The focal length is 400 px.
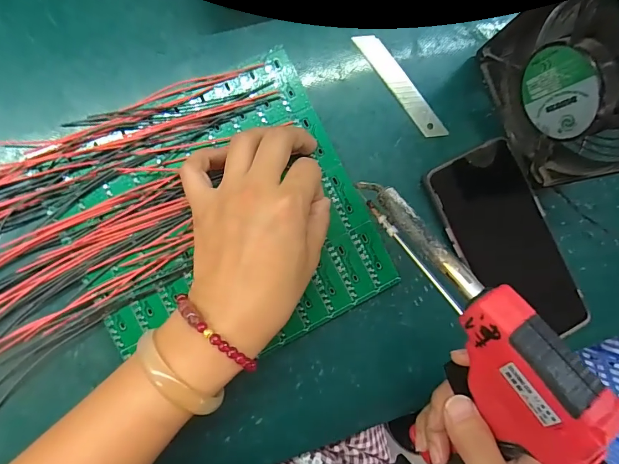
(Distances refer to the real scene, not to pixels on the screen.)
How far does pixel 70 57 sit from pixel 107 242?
0.134m

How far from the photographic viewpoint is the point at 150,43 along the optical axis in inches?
11.34

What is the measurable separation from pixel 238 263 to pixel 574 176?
239 millimetres

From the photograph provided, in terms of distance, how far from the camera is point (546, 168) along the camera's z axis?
0.990ft

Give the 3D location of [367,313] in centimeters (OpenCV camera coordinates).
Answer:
(4.4, 6.2, 30.6)

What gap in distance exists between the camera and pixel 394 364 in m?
0.307

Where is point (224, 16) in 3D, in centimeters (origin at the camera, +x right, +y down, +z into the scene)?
(-6.3, -16.0, 29.8)

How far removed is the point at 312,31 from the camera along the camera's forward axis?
0.307 m

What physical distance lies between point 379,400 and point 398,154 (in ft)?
0.622

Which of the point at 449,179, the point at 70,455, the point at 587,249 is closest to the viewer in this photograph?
the point at 70,455

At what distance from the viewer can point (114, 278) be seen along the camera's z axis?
10.86 inches

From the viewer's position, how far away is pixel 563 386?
18.7cm

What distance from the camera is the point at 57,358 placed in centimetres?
27.3

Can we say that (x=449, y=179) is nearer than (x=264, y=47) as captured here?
No

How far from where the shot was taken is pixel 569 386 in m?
0.188

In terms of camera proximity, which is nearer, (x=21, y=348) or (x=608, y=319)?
(x=21, y=348)

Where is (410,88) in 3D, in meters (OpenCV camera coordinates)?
(0.079, -0.111, 0.311)

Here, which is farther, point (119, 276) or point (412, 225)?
point (119, 276)

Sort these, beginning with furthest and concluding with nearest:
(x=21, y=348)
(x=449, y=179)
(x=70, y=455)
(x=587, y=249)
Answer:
(x=449, y=179)
(x=587, y=249)
(x=21, y=348)
(x=70, y=455)

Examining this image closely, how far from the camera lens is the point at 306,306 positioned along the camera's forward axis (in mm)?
294

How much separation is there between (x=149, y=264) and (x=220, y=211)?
0.081 metres

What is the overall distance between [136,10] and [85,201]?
0.464 feet

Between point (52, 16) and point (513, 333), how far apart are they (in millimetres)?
356
